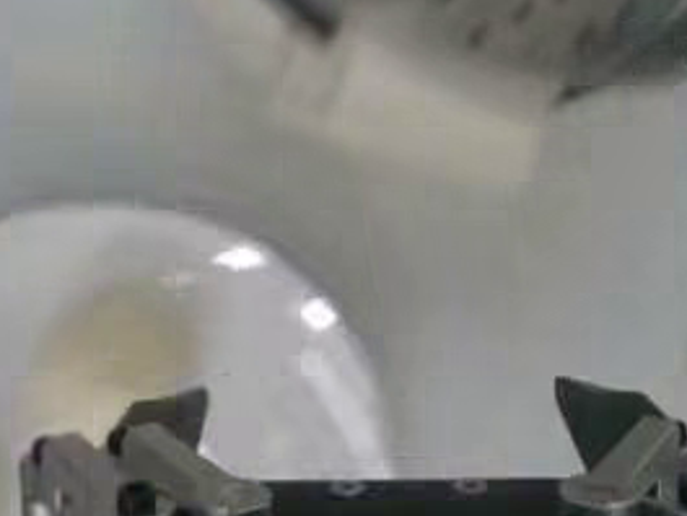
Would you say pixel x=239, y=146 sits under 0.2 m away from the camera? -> No.
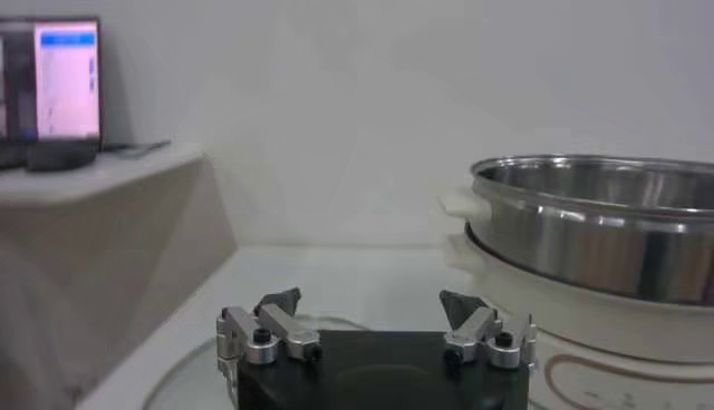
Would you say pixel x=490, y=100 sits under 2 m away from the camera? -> Yes.
